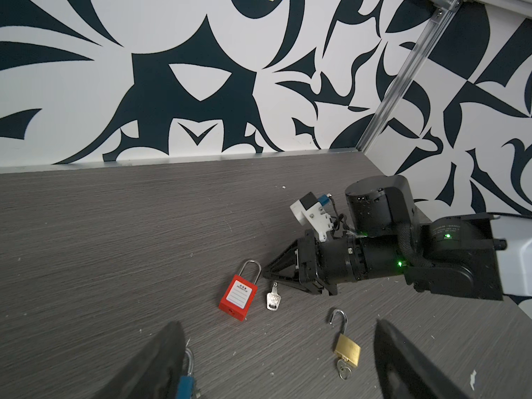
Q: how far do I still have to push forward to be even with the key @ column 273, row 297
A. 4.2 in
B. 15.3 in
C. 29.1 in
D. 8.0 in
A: D. 8.0 in
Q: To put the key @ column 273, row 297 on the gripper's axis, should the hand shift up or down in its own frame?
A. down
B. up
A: A. down
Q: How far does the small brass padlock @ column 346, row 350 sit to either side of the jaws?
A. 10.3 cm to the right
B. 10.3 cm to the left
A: A. 10.3 cm to the right
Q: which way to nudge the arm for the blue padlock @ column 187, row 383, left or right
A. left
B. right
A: A. left
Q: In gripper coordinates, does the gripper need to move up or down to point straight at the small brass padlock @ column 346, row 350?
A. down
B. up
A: A. down
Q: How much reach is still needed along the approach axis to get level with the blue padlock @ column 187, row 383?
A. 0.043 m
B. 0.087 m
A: B. 0.087 m
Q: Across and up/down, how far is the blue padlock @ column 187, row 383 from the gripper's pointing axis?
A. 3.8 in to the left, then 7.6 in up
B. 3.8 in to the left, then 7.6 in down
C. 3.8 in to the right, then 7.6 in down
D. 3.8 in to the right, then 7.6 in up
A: B. 3.8 in to the left, then 7.6 in down
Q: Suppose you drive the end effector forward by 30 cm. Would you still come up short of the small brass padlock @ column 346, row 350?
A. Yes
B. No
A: B. No
